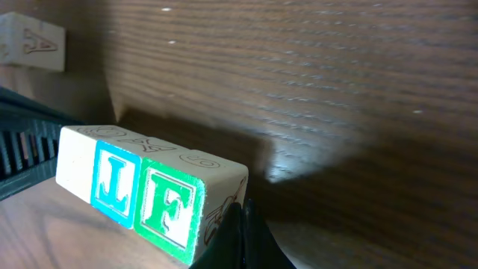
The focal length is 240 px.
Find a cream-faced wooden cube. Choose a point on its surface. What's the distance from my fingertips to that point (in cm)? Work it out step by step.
Where the fingertips would meet: pixel (236, 222), depth ≈ 9.5 cm
Cream-faced wooden cube: pixel (32, 38), depth ≈ 15.2 cm
Ahead = object depth − fingertip depth = 15.2 − 9.5 = 5.7 cm
Right of the fingertips ≈ -12.9 cm
Down from the fingertips ≈ -9.5 cm
Straight-line distance = √(ahead² + right² + down²) = √(5.7² + (-12.9)² + (-9.5)²) = 17.0 cm
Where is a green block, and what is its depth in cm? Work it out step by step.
Pixel: (172, 190)
Edges: (161, 248), (175, 169)
Span in pixels = √((175 − 161)² + (248 − 169)²) = 80 px
Physical span ≈ 2.9 cm
Depth = focal length × physical span / span in pixels = 240 × 2.9 / 80 = 8.7 cm
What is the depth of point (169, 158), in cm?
9.2
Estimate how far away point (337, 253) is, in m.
0.084
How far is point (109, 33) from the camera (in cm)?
14.5
